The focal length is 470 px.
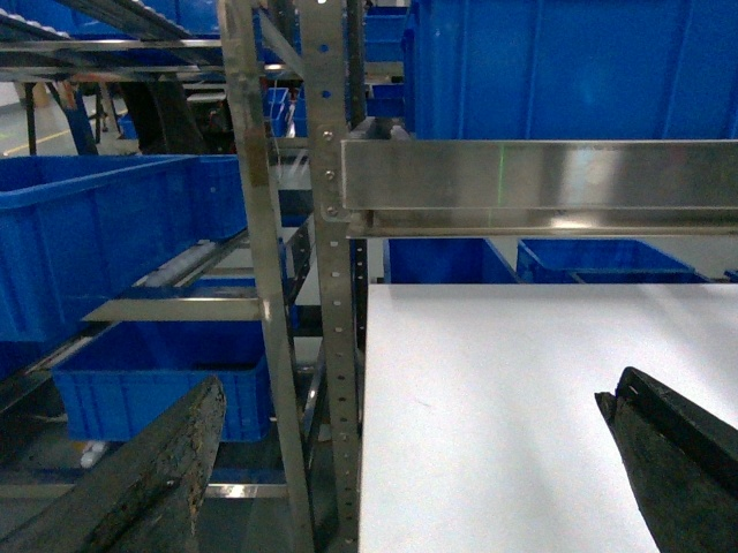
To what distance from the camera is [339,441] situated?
0.869 metres

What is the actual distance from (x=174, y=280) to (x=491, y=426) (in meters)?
0.600

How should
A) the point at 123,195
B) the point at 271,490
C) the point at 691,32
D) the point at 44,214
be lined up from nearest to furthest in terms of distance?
the point at 691,32 → the point at 44,214 → the point at 123,195 → the point at 271,490

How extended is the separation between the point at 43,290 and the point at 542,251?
1.394m

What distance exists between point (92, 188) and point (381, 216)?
0.374 metres

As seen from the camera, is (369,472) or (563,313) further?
(563,313)

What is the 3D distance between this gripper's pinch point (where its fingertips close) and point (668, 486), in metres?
0.049

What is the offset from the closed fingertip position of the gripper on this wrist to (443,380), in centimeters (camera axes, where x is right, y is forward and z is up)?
(4.9, 33.2, -6.5)

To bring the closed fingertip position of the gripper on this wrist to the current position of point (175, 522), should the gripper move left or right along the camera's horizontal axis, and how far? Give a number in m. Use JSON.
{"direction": "left", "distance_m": 0.044}

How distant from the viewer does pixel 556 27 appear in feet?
1.422

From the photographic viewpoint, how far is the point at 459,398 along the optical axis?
412 millimetres

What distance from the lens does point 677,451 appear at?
0.082 m

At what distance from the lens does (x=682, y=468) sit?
81 mm

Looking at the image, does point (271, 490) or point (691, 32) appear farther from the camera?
point (271, 490)

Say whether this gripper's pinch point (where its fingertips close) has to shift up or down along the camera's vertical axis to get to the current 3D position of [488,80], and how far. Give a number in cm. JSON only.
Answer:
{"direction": "up", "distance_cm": 22.3}

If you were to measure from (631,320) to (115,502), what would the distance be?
0.547m

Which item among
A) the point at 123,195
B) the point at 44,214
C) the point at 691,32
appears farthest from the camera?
the point at 123,195

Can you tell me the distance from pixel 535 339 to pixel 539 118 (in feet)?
0.738

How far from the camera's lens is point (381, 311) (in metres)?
0.532

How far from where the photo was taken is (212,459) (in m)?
0.093

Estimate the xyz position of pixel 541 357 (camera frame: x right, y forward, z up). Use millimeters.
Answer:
(158, 460, -71)

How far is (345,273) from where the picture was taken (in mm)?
690

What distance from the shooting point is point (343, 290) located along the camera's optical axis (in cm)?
70.9

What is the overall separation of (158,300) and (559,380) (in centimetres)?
54.4

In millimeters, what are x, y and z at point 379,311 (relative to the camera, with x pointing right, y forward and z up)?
(-1, 532, -29)

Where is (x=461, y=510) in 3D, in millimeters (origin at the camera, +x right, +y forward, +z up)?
(55, 318, -154)

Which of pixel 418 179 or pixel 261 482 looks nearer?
pixel 418 179
